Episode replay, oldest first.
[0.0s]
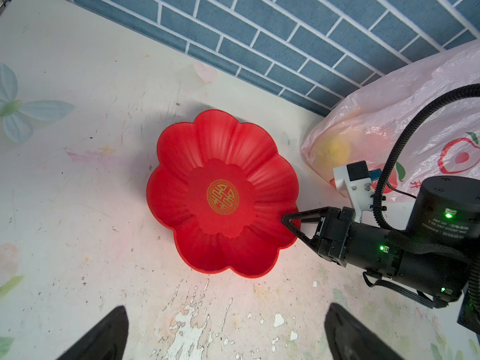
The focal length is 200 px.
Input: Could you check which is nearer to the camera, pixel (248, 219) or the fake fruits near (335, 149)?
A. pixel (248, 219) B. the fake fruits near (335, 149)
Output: A
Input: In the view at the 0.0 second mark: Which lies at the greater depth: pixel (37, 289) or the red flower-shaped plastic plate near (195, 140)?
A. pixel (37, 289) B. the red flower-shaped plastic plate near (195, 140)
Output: B
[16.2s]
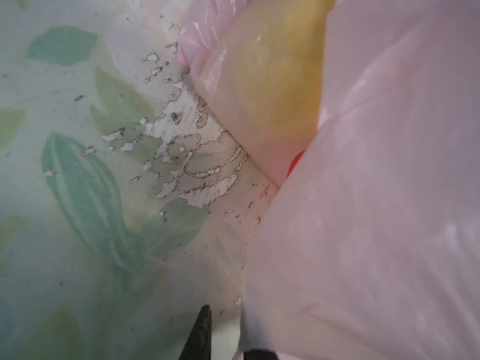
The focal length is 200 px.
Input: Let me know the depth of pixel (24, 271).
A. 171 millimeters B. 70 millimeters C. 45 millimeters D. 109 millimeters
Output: B
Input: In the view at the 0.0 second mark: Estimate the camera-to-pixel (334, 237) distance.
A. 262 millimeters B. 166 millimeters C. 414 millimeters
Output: A
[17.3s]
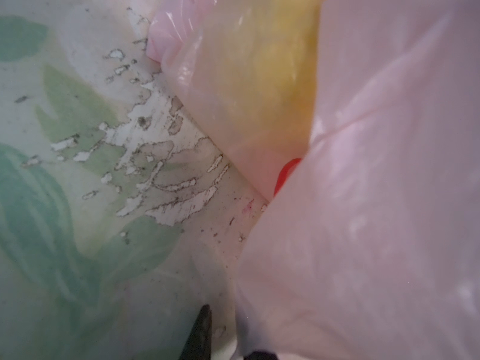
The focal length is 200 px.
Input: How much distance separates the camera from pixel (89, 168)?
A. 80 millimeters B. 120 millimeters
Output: A
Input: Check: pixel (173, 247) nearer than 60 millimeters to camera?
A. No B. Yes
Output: A
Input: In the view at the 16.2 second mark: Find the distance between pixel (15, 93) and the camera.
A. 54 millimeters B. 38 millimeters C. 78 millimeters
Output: C
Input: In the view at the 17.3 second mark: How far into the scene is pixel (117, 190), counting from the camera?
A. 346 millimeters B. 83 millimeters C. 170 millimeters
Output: B
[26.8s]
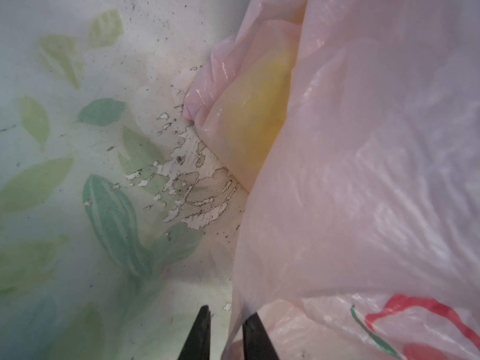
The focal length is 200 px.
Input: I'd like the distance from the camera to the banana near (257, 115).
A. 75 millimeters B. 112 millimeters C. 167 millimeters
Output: B
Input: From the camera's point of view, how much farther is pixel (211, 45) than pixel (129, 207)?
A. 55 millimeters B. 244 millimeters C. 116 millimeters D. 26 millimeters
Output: A
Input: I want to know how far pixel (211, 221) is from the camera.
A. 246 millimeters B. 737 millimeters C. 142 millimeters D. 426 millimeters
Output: C
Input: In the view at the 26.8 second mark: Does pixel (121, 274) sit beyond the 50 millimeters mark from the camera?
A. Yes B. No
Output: A
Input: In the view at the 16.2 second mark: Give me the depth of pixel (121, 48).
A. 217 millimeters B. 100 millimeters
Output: B
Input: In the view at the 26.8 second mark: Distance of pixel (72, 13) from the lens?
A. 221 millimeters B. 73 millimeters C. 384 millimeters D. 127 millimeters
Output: D
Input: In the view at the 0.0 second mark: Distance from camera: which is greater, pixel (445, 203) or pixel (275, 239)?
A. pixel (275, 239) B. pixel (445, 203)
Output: A
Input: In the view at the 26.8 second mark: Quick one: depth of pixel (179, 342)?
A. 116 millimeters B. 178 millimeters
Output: A
